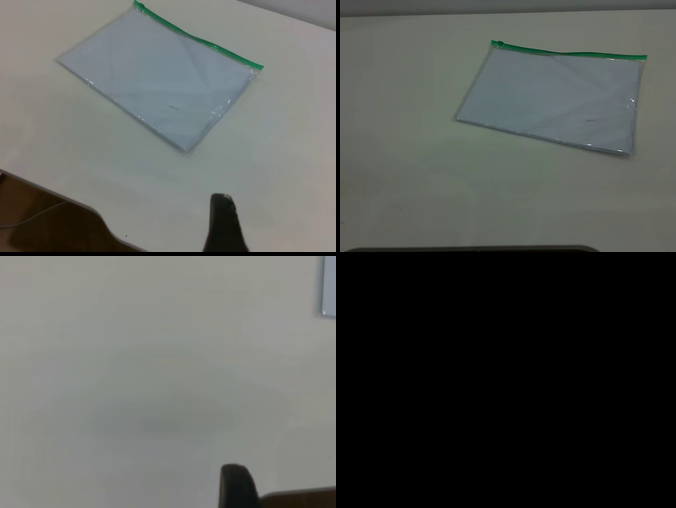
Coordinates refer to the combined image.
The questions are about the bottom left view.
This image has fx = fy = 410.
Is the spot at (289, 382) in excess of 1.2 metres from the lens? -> no
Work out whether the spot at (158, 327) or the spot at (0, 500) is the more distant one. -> spot at (158, 327)
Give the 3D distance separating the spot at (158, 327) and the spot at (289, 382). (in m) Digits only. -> 0.189
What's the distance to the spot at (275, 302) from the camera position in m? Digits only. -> 0.580
